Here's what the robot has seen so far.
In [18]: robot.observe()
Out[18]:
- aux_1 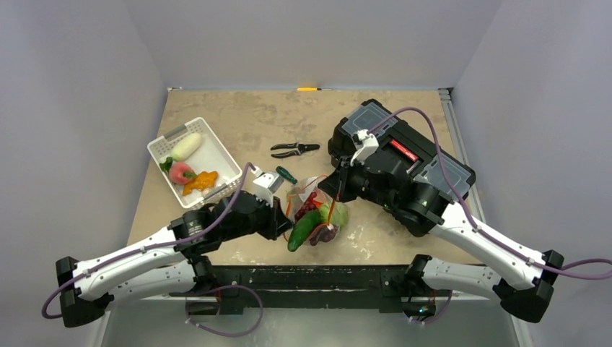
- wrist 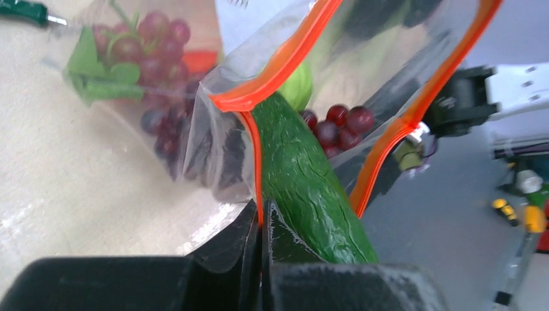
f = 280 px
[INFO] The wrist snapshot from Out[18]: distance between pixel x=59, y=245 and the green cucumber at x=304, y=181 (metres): 0.24
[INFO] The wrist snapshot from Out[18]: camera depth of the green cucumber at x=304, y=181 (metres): 0.15
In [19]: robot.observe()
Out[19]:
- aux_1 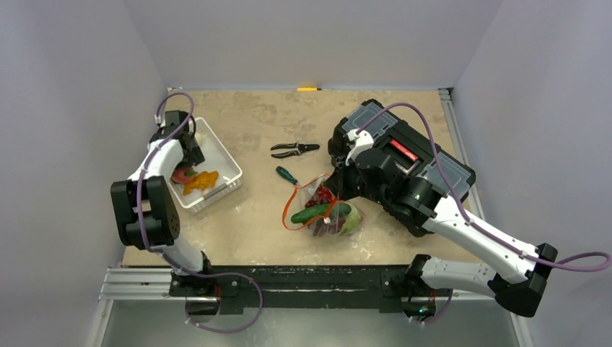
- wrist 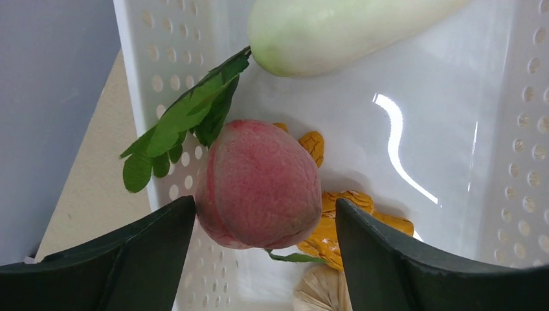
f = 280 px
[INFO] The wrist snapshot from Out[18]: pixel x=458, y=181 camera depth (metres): 0.57
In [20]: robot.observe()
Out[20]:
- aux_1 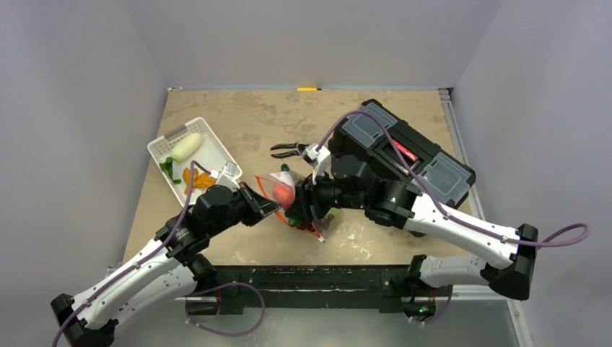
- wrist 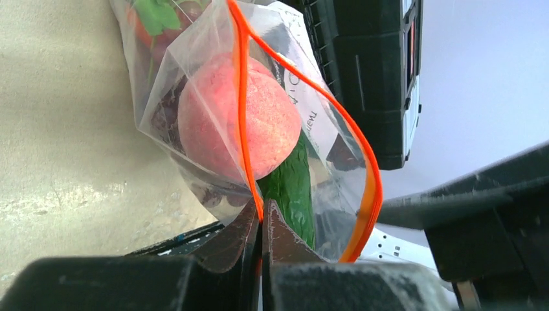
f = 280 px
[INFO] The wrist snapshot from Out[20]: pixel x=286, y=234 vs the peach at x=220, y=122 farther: peach at x=220, y=122
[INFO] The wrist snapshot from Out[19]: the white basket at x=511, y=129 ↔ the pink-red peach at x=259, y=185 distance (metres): 0.15
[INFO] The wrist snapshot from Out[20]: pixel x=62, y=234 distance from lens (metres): 0.24
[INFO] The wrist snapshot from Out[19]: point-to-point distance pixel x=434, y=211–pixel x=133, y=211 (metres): 0.25
